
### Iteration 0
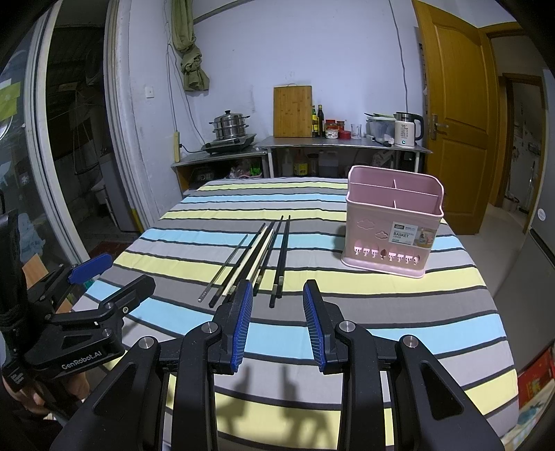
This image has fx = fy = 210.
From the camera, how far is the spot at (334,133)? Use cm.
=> 143.8
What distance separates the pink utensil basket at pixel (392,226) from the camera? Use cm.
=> 26.5
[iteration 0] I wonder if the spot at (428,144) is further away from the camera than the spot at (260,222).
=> yes

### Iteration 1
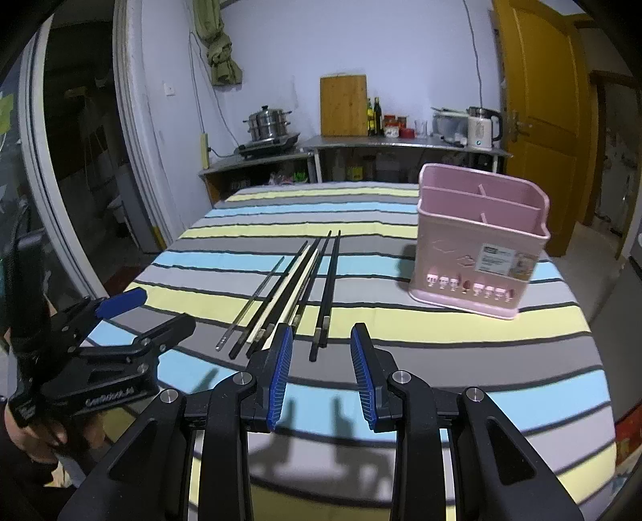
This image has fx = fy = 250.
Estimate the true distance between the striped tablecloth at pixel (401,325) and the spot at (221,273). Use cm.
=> 27.8
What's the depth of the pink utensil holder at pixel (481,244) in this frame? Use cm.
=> 20.1
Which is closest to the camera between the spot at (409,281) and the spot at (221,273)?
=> spot at (409,281)

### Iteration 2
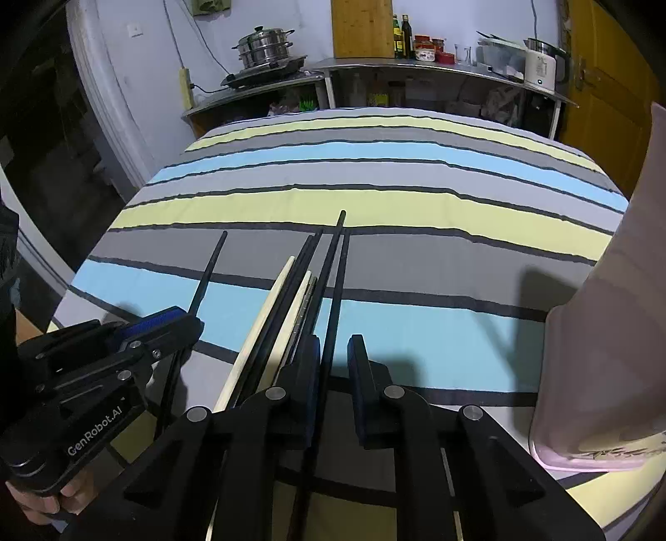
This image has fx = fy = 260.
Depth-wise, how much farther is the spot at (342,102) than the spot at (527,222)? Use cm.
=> 85.1
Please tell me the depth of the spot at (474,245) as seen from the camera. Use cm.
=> 15.1
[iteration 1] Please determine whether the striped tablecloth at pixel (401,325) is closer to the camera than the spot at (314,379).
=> no
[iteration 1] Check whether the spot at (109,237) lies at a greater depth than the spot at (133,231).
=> yes
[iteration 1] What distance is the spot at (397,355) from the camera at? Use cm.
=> 21.8
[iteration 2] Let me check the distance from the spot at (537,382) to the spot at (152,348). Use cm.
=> 20.5
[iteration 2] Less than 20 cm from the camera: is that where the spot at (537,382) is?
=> yes
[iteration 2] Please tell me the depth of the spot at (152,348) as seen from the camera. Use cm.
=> 10.9
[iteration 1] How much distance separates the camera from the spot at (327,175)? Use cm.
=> 147.5
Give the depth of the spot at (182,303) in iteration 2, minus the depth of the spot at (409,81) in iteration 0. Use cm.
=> -99.8
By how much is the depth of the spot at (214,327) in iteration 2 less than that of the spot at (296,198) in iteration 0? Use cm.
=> 42.0
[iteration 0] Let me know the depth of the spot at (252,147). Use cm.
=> 139.9
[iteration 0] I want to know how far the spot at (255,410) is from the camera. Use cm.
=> 15.6
